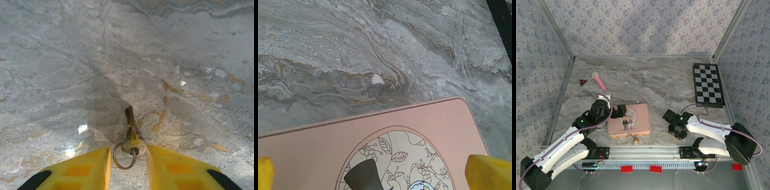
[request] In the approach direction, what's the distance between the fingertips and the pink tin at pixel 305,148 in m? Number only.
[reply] 0.037
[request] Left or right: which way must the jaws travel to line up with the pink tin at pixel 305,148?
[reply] left
